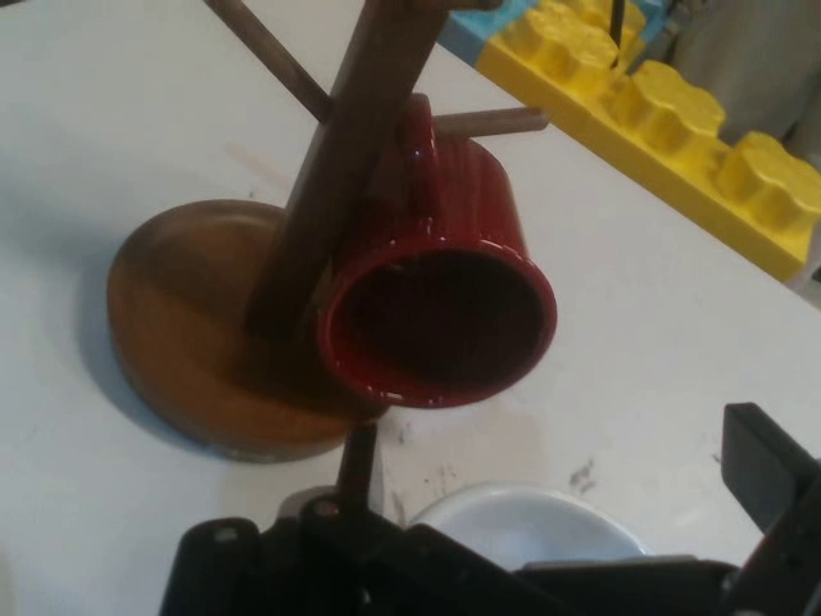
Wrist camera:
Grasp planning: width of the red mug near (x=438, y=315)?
9.2 cm
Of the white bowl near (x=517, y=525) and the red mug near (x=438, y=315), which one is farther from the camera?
the red mug
